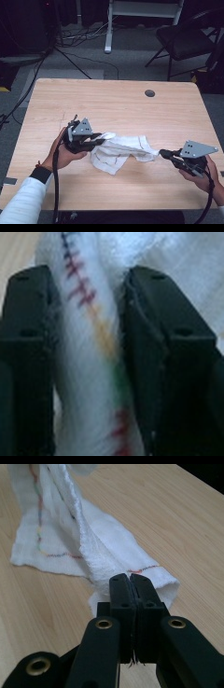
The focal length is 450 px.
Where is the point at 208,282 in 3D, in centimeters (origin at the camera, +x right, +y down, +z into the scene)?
(3.2, -2.1, 15.4)

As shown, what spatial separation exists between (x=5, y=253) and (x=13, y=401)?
198 mm

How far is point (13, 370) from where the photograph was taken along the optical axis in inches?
3.22

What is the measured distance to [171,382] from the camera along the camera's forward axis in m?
0.086

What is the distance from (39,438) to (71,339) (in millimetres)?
27

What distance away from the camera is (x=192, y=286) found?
0.149 meters

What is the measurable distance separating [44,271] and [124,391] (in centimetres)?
3.8

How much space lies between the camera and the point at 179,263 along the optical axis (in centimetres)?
14.0

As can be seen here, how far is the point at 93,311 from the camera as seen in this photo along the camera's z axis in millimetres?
108

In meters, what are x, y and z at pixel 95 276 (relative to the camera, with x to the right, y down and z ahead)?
(-0.004, -0.017, 0.113)

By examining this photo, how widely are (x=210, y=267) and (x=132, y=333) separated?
6.0cm

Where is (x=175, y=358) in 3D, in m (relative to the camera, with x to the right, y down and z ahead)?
(0.011, 0.002, 0.084)

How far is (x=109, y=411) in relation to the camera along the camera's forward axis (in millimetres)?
102

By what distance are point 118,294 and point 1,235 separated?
6.53 inches

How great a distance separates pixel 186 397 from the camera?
0.088 meters

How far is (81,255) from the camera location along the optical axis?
116mm

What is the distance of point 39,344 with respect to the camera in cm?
8.2
